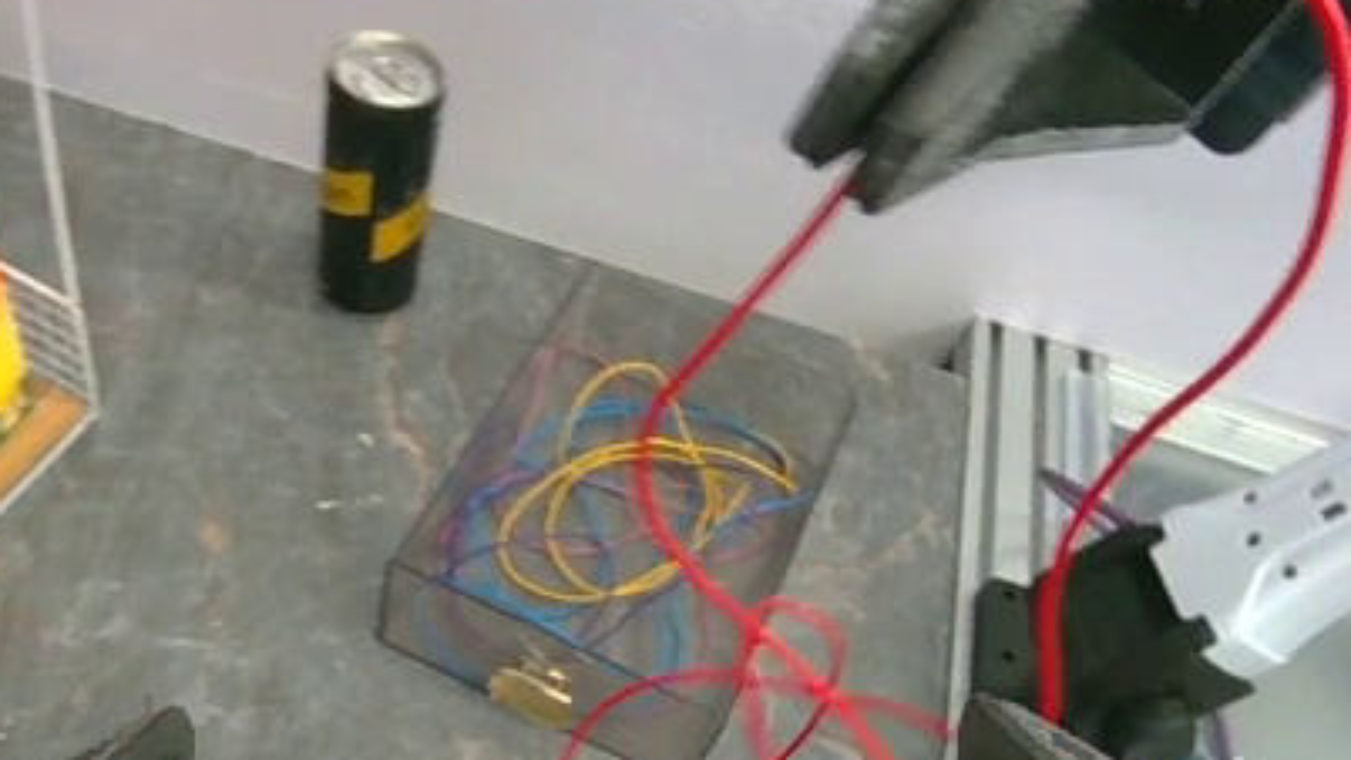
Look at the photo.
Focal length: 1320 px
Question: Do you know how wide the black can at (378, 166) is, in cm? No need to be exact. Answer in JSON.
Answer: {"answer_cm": 5}

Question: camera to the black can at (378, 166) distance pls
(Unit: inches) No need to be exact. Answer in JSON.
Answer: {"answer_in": 25}

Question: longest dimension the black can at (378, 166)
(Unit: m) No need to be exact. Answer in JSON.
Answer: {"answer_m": 0.15}

